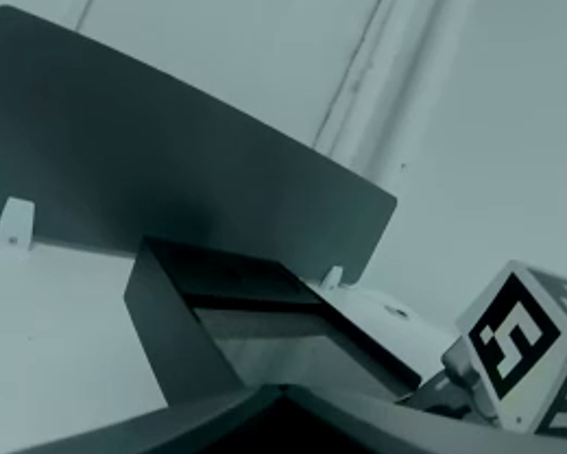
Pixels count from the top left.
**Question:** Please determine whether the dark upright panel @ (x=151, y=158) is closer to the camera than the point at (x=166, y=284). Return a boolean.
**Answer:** False

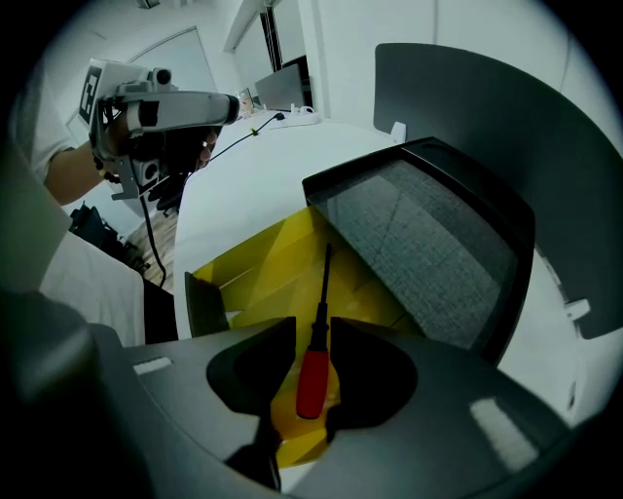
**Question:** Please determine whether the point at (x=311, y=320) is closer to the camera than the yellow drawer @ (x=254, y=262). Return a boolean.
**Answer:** True

